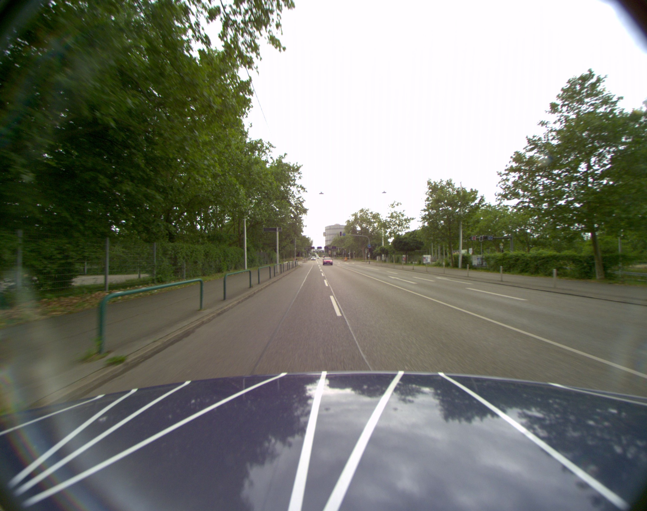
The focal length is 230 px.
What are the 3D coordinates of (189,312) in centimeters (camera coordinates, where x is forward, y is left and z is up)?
(669, 400, -159)

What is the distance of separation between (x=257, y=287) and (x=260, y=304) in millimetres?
3779

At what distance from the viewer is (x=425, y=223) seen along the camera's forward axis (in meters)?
24.6

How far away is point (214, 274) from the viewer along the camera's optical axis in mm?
17292

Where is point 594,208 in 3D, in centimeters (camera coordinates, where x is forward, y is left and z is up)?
(1131, -1344, 245)

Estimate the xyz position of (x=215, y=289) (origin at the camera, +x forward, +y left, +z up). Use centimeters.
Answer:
(1090, 525, -152)

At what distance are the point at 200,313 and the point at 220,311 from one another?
687 millimetres

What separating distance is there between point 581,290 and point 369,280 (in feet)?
33.3

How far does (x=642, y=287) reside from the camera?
10458 millimetres

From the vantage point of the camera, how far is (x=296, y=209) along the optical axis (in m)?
32.0

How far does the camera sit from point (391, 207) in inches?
1692

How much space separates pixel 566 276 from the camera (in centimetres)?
1471

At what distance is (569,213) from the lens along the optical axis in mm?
11295

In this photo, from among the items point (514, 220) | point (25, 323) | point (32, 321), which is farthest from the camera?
point (514, 220)

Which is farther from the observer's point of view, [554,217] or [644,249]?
[644,249]

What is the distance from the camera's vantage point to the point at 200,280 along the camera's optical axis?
13.5 m

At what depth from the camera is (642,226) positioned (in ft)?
34.9

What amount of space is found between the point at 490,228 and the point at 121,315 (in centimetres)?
5857

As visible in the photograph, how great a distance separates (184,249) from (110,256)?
452 centimetres

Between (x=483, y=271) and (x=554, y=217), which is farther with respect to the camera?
(x=483, y=271)

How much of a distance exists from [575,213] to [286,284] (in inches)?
592

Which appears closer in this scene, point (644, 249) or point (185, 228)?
point (185, 228)

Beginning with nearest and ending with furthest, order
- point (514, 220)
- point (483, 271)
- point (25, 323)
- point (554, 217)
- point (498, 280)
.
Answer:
point (25, 323) < point (554, 217) < point (498, 280) < point (483, 271) < point (514, 220)
